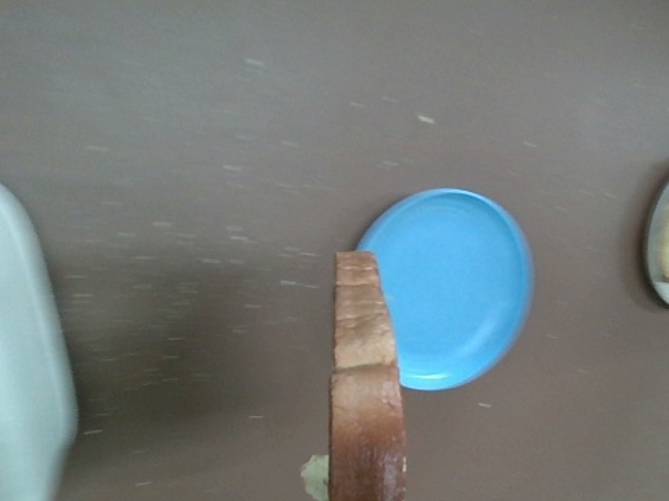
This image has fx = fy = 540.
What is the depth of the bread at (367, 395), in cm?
14.1
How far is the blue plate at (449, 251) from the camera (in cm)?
56.0
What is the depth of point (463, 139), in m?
0.52
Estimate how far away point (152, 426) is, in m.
0.46
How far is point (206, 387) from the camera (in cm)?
47.1
